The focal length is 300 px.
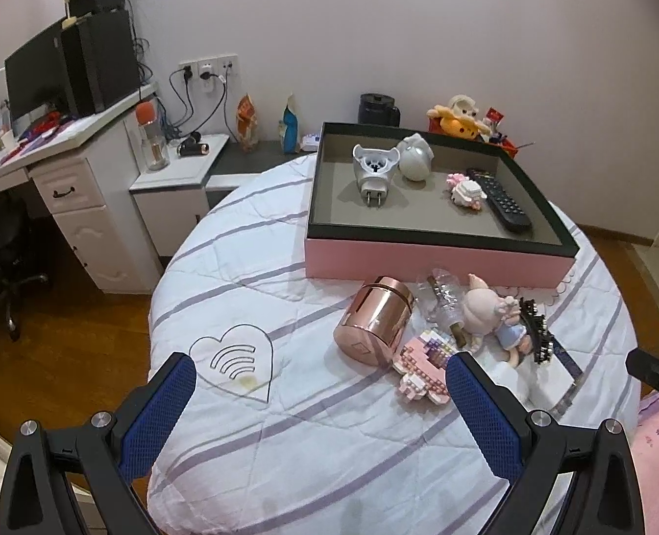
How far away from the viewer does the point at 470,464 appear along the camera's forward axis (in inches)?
6.29

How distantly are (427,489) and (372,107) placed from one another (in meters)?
1.098

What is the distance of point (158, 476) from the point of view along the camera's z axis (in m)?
0.156

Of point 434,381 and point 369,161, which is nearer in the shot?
point 434,381

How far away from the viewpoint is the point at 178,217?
1.003 meters

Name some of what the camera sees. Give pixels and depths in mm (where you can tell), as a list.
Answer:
- white desk (61, 175)
- small pink block toy (467, 190): 339 mm
- white plug (371, 173): 332 mm
- rose-gold tin (374, 320): 199 mm
- black remote (499, 197): 355 mm
- shallow pink-walled tray (438, 259): 251 mm

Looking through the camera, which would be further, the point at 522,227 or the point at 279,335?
the point at 522,227

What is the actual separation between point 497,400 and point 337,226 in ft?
0.599

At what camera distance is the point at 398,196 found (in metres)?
0.364

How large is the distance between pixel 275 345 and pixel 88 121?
971 millimetres

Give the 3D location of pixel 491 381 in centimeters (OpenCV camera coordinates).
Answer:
(5.4, 3.7, 8.5)

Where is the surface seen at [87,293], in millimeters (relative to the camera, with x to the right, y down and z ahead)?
(-1142, 124, 1093)

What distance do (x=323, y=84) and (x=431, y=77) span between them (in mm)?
437

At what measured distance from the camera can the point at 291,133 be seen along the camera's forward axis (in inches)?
40.37

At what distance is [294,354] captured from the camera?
8.62 inches

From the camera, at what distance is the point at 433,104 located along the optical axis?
3.514ft

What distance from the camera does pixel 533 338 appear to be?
0.642ft

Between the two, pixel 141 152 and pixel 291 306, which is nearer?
pixel 291 306
